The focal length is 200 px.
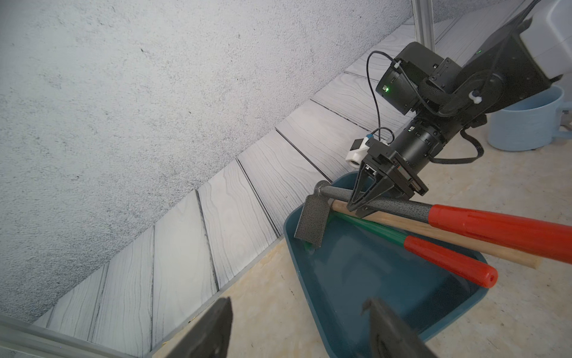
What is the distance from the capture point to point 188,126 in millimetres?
461

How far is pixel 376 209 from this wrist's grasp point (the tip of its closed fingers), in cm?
23.0

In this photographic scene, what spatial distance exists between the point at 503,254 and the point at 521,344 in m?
0.147

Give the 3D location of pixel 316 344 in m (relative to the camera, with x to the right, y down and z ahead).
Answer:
(0.040, 0.250, 0.348)

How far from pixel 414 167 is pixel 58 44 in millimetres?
606

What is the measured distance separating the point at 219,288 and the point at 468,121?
0.605m

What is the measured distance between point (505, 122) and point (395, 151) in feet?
1.019

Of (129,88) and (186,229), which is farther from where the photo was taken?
(186,229)

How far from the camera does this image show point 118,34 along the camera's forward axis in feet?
1.191

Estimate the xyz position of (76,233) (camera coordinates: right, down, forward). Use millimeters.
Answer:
(-503, 93, 464)

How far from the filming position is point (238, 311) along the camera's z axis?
469 millimetres

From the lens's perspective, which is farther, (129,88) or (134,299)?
(134,299)

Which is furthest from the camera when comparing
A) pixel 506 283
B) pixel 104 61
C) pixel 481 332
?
pixel 104 61

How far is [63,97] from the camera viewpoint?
1.218 feet

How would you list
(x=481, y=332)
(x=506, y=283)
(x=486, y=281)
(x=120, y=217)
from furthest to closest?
(x=120, y=217), (x=506, y=283), (x=481, y=332), (x=486, y=281)

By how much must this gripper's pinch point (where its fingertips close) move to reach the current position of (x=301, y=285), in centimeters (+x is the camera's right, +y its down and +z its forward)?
(1.5, 10.9, 26.6)

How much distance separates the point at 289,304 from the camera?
42.0 centimetres

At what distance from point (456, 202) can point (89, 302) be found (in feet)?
2.859

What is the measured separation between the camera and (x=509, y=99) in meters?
0.200

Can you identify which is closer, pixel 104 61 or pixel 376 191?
pixel 376 191

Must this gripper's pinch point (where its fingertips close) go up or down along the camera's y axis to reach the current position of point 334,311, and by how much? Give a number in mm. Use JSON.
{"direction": "down", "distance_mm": 156}

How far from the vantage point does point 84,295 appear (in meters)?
0.498

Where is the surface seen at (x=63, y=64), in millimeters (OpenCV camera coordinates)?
(-406, -207, 355)

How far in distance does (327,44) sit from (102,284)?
0.802m

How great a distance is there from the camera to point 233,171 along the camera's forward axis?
523 millimetres

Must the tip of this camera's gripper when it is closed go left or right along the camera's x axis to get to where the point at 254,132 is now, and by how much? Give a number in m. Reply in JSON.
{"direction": "left", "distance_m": 0.099}

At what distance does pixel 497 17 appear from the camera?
449 mm
